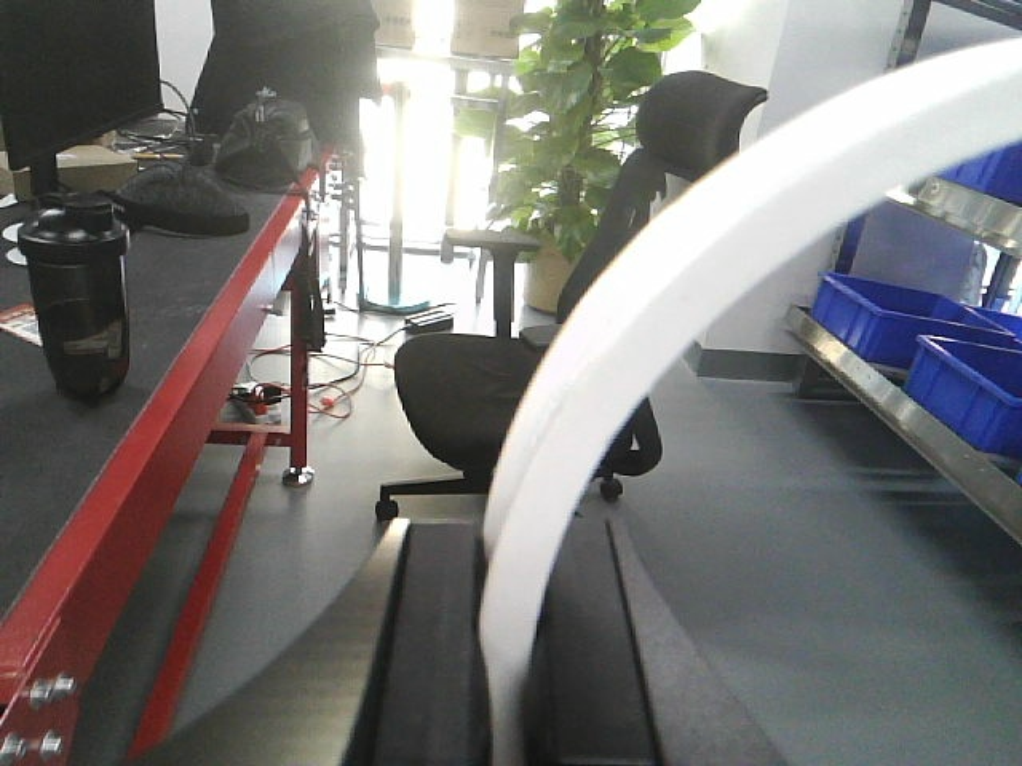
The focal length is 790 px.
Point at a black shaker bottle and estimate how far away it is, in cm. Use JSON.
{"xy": [72, 243], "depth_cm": 65.5}
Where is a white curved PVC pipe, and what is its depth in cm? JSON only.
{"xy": [928, 115], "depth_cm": 7.4}
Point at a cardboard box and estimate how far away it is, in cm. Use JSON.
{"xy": [87, 168], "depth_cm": 151.6}
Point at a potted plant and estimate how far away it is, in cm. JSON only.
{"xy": [586, 64], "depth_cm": 281.1}
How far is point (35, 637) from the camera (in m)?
0.521
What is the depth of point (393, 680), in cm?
8.1
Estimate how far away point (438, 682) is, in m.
0.080
